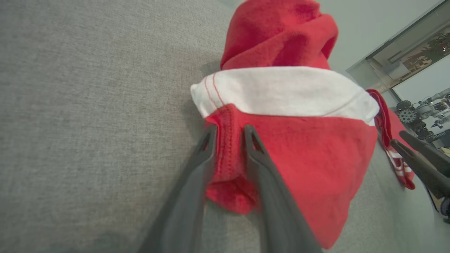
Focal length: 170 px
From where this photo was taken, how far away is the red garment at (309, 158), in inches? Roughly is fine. 4 inches.
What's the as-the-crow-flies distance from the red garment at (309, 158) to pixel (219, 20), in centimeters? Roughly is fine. 21 centimeters.
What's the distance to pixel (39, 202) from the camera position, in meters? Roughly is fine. 0.07 meters.
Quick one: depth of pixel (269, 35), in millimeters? 112 millimeters.
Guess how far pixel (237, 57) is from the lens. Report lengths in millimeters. 119 millimeters.
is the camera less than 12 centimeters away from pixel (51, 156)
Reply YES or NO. YES.
